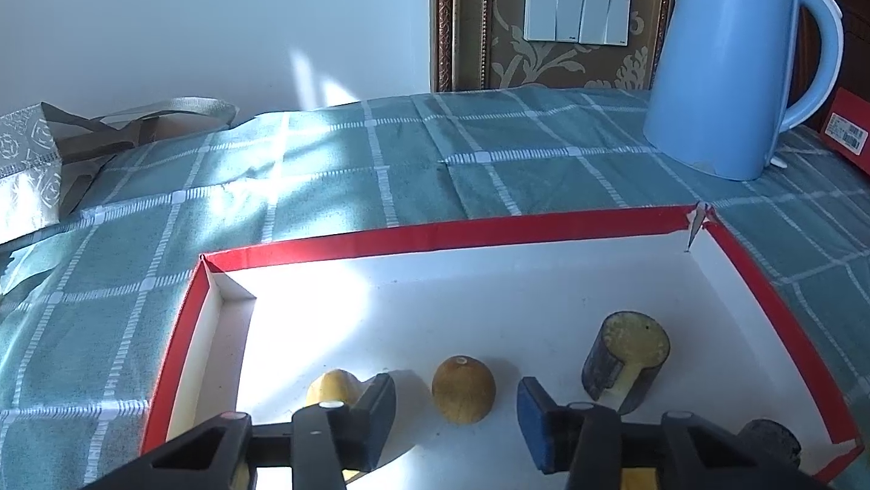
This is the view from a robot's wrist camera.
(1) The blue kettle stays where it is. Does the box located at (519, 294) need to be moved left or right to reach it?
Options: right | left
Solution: right
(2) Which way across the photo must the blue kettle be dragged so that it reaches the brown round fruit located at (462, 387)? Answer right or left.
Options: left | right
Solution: left
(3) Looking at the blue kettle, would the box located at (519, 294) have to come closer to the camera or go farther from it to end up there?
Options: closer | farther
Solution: farther
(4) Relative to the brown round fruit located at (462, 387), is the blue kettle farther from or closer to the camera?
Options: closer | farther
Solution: farther
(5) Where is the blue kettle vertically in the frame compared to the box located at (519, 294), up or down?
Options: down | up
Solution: up
